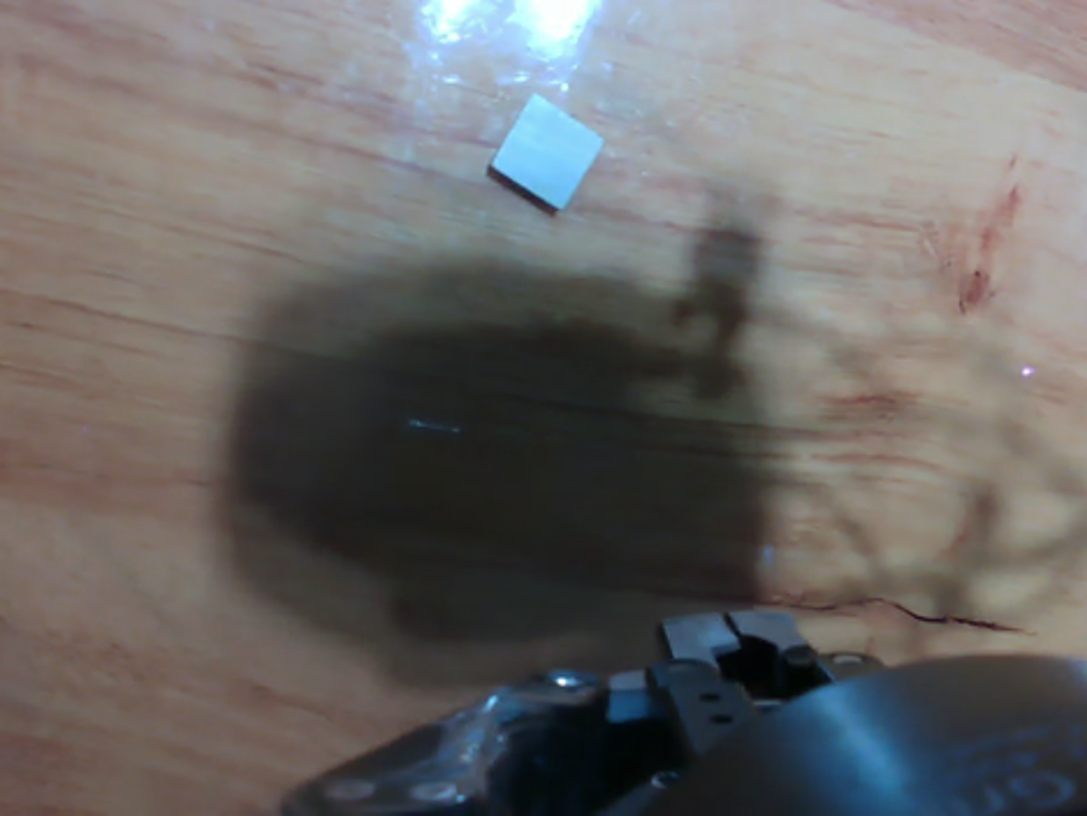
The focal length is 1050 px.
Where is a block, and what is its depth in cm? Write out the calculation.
Location: (548, 151)
Opposite edges: (523, 190), (570, 116)
Size in pixels = √((570 - 523)² + (190 - 116)²) = 88 px
Actual size ≈ 3.0 cm
Distance = focal length × actual size / size in pixels = 1050 × 3.0 / 88 = 35.8 cm
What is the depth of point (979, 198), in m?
0.408
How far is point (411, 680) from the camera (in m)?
0.448
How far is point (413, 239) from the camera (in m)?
0.399
